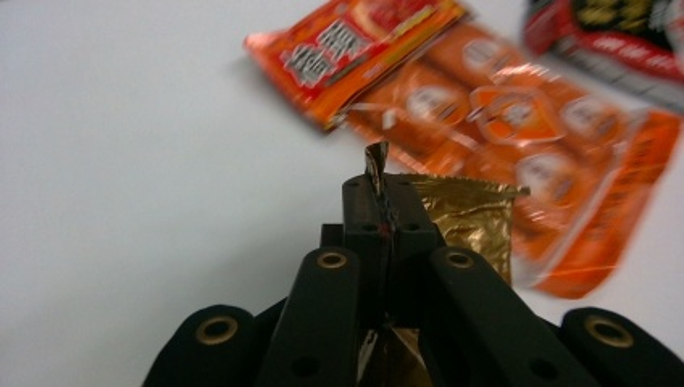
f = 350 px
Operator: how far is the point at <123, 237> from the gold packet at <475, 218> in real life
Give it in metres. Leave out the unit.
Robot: 0.177
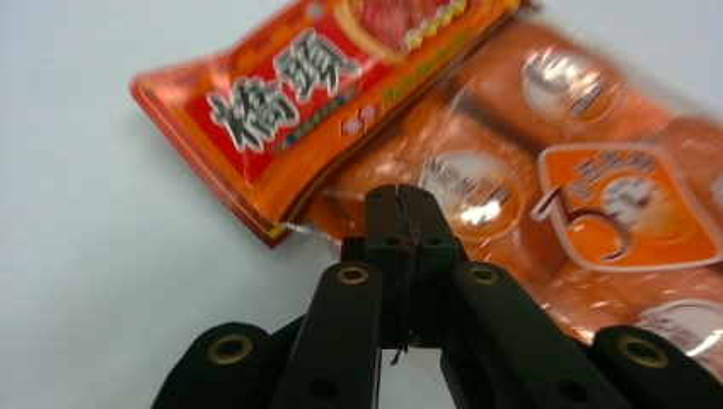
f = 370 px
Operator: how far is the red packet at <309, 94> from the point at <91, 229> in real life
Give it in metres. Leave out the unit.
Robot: 0.102
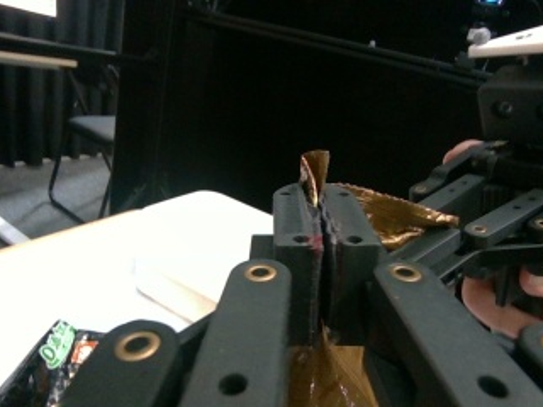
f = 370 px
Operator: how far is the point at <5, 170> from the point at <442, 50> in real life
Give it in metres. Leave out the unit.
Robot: 2.188
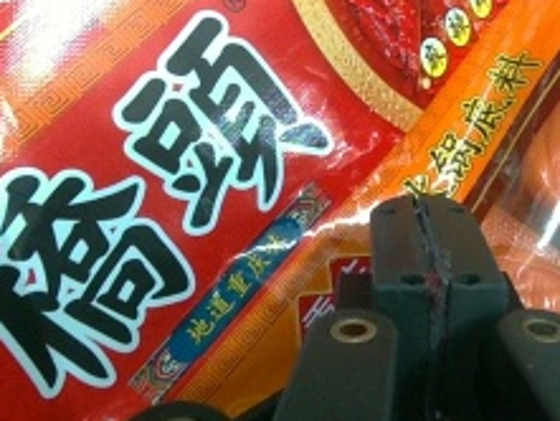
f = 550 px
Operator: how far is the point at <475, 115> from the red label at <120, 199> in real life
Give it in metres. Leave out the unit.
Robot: 0.081
